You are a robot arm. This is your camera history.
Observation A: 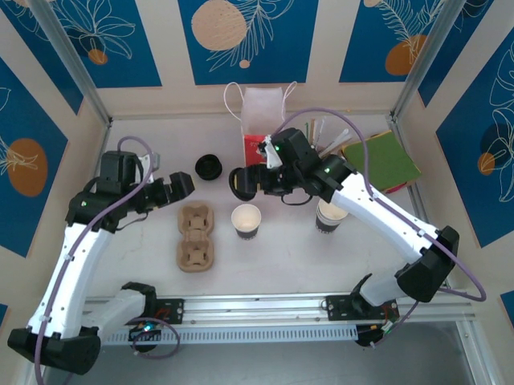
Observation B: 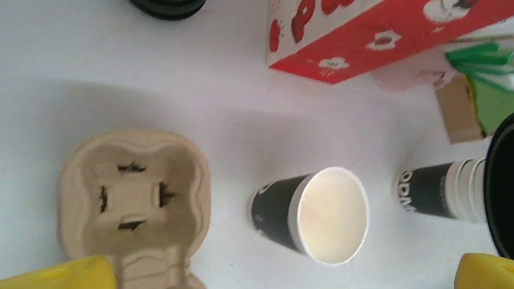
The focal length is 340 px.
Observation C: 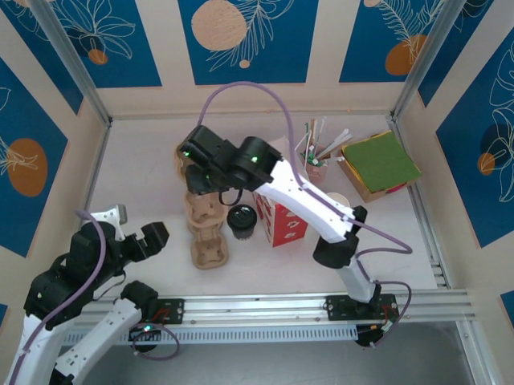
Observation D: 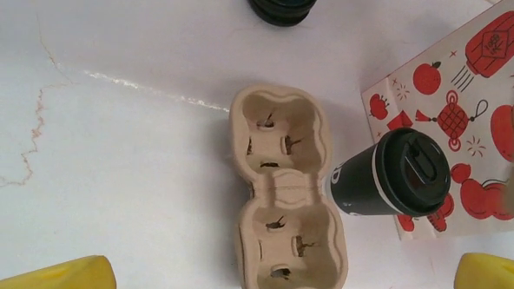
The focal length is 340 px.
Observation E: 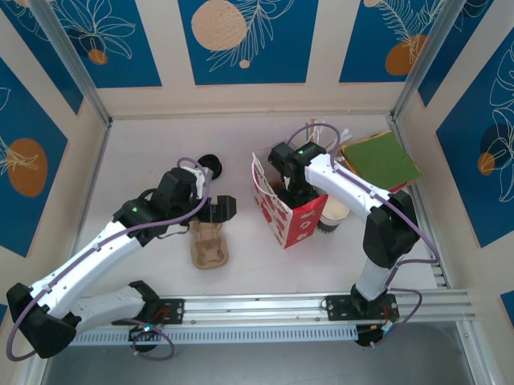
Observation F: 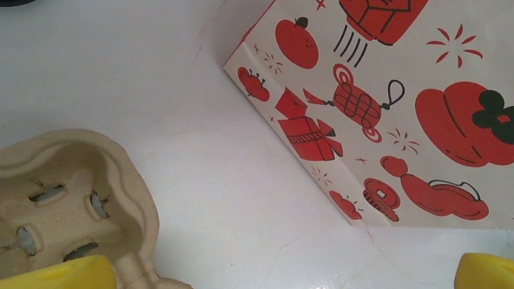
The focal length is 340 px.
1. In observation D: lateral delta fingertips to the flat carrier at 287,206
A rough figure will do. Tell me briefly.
Roughly 5mm to the right.
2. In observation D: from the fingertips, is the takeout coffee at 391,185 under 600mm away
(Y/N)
Y
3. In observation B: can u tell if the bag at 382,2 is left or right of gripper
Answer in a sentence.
I'd say right.
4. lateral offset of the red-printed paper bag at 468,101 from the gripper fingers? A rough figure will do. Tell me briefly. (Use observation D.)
About 191mm to the right, I think.
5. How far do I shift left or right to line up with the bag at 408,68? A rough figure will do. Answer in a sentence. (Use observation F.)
It comes to 64mm to the right.
